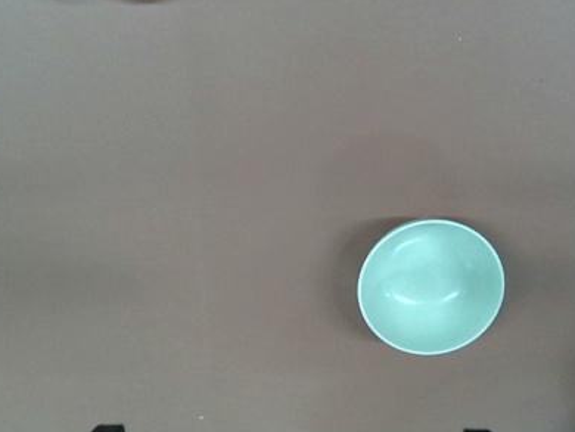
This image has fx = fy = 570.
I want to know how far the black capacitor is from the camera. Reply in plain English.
I can't see the black capacitor here.
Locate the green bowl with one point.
(432,286)
